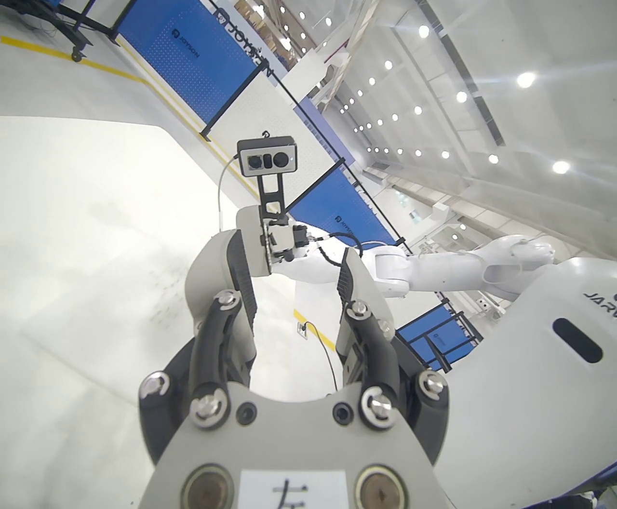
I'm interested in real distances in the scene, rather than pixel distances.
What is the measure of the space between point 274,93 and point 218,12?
3.207 ft

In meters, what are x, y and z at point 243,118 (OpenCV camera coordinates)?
(-0.685, -1.654, 2.752)

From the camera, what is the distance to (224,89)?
2.60m

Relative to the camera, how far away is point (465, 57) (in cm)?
421.5

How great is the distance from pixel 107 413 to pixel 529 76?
6237 millimetres

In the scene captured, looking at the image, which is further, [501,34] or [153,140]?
[501,34]

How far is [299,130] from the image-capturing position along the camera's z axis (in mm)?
2828

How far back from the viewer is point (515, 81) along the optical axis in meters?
3.79

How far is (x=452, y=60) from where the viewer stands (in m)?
4.39

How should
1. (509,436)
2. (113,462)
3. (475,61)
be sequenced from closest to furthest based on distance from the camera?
(113,462)
(509,436)
(475,61)

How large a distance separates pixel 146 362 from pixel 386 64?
7.55 metres

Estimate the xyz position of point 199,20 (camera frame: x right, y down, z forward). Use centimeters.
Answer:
(-108.7, -252.0, 228.7)

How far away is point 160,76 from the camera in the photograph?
2.52 m

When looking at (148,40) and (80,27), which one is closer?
(80,27)

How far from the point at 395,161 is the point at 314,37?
14.152ft

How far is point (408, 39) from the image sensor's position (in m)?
4.77

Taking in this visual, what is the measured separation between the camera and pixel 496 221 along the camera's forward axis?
564.8cm

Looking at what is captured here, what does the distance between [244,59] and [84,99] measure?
176.8 cm

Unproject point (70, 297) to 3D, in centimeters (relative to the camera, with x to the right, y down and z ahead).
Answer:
(-23.9, 4.4, 22.6)

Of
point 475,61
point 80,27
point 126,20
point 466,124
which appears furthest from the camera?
point 466,124

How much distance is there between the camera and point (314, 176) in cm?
308.3

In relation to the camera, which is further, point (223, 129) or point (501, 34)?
point (501, 34)

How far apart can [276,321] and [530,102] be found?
20.349ft
